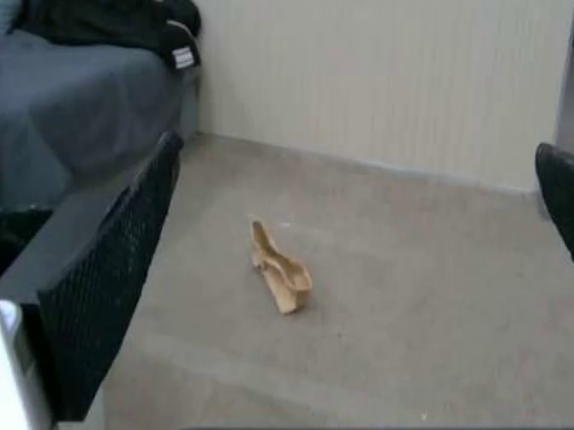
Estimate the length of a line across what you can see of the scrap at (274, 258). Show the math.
Actual size ≈ 20.2 cm
Edge pixels: (253, 219), (302, 307)
Size in pixels = sqrt((302 - 253)^2 + (307 - 219)^2) = 101 px
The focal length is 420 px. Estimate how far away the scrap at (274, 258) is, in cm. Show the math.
Depth = focal length * actual size / size in pixels = 420 * 20.2 / 101 = 84.0 cm
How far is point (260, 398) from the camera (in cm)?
68.6
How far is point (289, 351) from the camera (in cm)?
76.7
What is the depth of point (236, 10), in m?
1.434
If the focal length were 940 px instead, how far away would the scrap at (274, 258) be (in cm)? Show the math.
Depth = focal length * actual size / size in pixels = 940 * 20.2 / 101 = 188.0 cm
